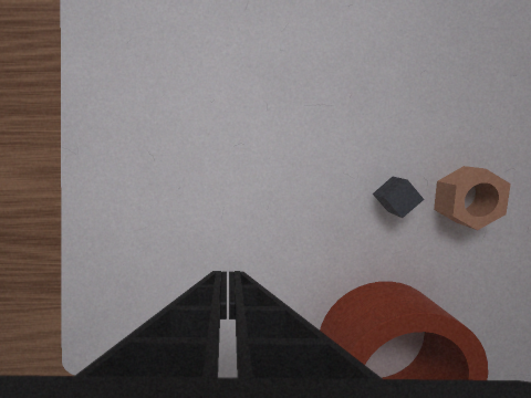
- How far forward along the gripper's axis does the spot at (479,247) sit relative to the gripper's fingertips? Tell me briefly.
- Approx. 11.1 cm.
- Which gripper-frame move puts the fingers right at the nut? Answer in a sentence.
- 18.9 cm right, 1.5 cm up and 10.1 cm forward to get there.
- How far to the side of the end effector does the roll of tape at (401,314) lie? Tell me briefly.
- 11.5 cm right, roughly.
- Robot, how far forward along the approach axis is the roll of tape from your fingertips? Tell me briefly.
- That'd be 6.2 cm.
